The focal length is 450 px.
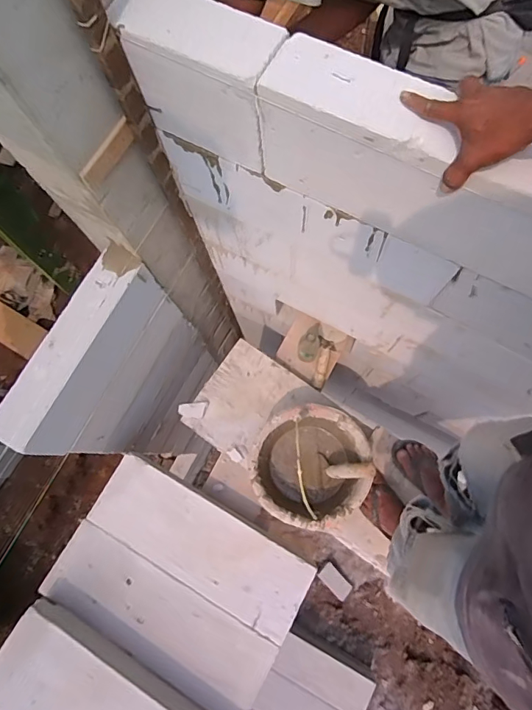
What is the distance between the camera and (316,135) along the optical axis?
59.0 centimetres

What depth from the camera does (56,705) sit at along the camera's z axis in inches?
43.99

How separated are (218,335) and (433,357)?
42.05 inches

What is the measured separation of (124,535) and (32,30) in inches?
46.09

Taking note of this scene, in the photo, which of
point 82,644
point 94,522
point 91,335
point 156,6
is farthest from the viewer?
point 94,522

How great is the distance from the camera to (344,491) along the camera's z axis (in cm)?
127.3

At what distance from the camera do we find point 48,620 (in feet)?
3.803

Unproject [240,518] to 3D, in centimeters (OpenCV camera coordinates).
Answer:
(-7.2, 45.4, 129.5)

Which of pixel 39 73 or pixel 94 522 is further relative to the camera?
pixel 94 522

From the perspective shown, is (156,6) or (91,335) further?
(91,335)

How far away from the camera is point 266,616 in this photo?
1.243 m

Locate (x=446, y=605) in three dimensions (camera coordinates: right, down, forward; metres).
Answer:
(0.216, 0.297, 0.554)

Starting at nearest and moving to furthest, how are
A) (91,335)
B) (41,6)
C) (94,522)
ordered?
1. (41,6)
2. (91,335)
3. (94,522)

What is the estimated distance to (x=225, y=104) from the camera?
0.633m

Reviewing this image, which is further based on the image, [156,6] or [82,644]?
[82,644]

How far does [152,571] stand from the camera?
1.270 m

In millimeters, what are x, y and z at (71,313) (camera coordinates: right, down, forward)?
(-451, -99, 1047)

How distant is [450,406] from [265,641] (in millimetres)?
882

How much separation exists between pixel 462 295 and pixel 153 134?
24.99 inches

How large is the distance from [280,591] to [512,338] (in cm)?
88.7

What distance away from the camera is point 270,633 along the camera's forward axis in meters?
1.231

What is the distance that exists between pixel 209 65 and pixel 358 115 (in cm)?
21.3

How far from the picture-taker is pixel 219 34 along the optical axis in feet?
1.933
